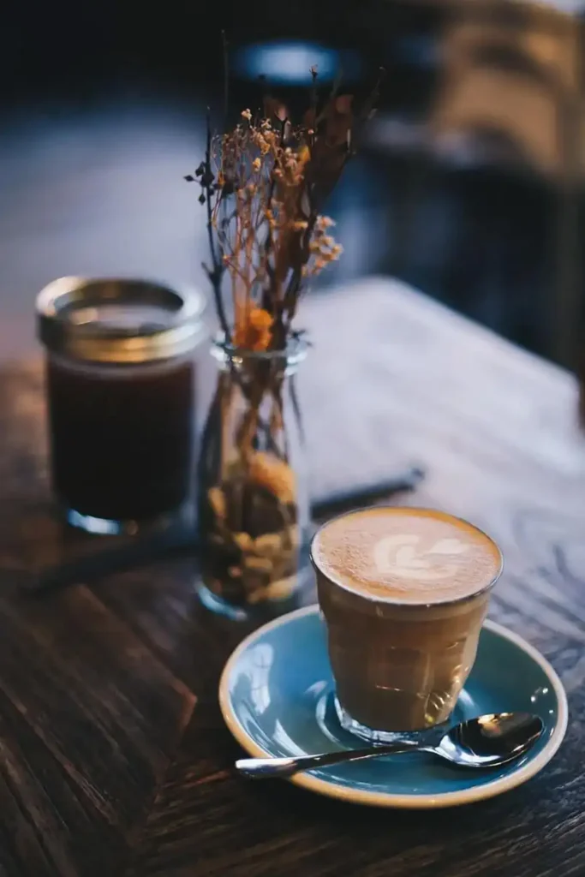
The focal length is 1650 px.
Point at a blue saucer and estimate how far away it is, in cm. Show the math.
Position in the image: (308, 719)
Edge pixels: (219, 698), (564, 735)
Span in the image = sqrt((564 - 219)^2 + (735 - 698)^2) = 347 px
Real span: about 15.5 cm
Depth = focal length * real span / span in the image = 1650 * 15.5 / 347 = 73.7 cm
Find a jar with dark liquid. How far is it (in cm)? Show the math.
Position in the image: (119, 398)
Edge pixels: (117, 281), (122, 530)
Span in the image = sqrt((122 - 117)^2 + (530 - 281)^2) = 249 px
Real span: about 13.5 cm
Depth = focal length * real span / span in the image = 1650 * 13.5 / 249 = 89.5 cm
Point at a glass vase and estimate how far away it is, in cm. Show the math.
Position in the image: (253, 486)
Edge pixels: (250, 615), (255, 352)
Span in the image = sqrt((255 - 250)^2 + (615 - 352)^2) = 263 px
Real span: about 13.1 cm
Depth = focal length * real span / span in the image = 1650 * 13.1 / 263 = 82.2 cm
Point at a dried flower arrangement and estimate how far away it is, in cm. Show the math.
Position in the image: (261, 331)
Edge pixels: (235, 603), (314, 72)
Span in the image = sqrt((314 - 235)^2 + (603 - 72)^2) = 537 px
Real span: about 25.6 cm
Depth = focal length * real span / span in the image = 1650 * 25.6 / 537 = 78.7 cm
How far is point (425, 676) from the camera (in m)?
0.712
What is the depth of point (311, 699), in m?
0.751
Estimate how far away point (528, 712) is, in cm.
72.6
